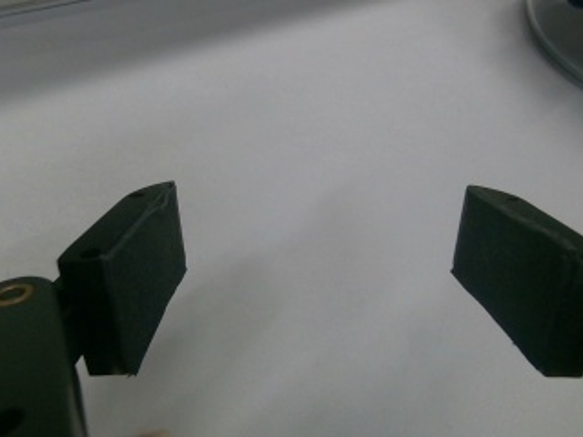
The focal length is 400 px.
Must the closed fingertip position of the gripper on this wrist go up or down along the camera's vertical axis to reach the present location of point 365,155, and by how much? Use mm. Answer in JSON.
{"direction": "up", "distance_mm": 24}

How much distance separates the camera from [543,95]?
23.6cm

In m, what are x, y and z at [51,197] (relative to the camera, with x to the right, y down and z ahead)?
(-0.082, -0.007, 0.136)

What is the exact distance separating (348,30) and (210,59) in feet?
0.28

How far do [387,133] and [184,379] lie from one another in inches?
5.43

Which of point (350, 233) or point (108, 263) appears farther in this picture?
point (350, 233)

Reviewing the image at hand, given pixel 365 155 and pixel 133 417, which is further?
pixel 365 155

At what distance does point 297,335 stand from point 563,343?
0.254 ft

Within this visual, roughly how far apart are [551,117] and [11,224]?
26.8 cm

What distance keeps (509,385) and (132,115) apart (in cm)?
17.7

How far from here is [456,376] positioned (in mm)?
139

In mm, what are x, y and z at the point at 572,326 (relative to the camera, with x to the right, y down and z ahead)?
(55, 21, 76)

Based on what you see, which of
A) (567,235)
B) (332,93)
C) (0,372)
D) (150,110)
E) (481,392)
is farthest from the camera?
(332,93)

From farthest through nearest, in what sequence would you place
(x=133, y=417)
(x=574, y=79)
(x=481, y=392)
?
(x=574, y=79)
(x=481, y=392)
(x=133, y=417)

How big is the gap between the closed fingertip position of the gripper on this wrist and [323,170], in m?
0.07

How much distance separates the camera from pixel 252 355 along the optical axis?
0.414ft

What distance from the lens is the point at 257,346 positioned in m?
0.13

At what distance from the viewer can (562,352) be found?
0.08 m

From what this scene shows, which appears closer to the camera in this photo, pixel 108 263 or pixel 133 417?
pixel 108 263

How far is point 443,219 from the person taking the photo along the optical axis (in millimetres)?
172

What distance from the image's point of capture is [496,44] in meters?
0.25

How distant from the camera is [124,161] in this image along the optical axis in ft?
0.49

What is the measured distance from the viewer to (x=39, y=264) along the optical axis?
0.12m

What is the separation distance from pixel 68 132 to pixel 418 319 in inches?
5.88

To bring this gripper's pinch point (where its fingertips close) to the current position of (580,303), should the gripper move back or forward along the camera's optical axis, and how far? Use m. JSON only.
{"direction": "back", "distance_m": 0.034}

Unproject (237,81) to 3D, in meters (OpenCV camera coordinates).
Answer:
(-0.025, -0.064, 0.183)

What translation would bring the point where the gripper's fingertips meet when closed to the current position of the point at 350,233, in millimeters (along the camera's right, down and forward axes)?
(18, 11, 50)
